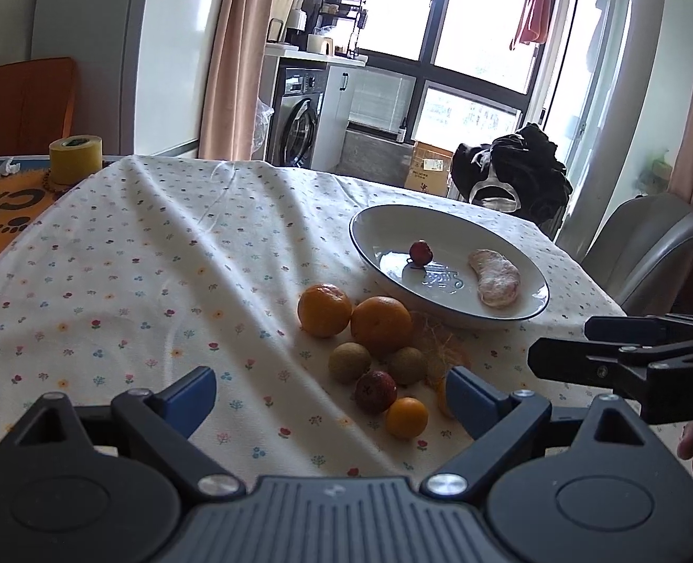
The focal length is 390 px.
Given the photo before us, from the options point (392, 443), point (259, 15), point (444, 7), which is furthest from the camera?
point (444, 7)

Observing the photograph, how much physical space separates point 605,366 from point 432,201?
0.510 m

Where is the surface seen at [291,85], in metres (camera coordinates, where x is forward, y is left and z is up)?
(1.655, 0.254, 0.919)

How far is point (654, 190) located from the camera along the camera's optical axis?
1.085m

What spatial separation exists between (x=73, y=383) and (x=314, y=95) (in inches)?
82.17

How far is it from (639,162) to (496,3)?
188.4cm

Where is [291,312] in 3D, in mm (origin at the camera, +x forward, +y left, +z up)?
(303, 43, -24)

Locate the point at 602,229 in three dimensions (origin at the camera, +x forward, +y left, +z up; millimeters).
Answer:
(1211, -948, 187)

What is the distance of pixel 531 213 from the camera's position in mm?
1221

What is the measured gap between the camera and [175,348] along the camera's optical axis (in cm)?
24.2

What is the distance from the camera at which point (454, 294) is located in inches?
14.54

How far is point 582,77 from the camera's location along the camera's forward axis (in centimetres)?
150.6

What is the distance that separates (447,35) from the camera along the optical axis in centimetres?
237.7

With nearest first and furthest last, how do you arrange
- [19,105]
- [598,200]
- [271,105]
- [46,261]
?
[46,261]
[19,105]
[598,200]
[271,105]

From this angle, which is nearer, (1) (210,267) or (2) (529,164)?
(1) (210,267)

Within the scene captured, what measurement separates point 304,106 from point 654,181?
1.675 meters

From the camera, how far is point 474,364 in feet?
0.973

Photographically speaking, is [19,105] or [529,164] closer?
[19,105]

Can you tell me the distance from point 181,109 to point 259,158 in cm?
57.9

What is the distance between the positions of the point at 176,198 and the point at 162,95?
72.6 cm

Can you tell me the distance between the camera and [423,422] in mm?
218

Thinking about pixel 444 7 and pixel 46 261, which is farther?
pixel 444 7

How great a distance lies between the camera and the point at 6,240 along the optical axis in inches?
11.33
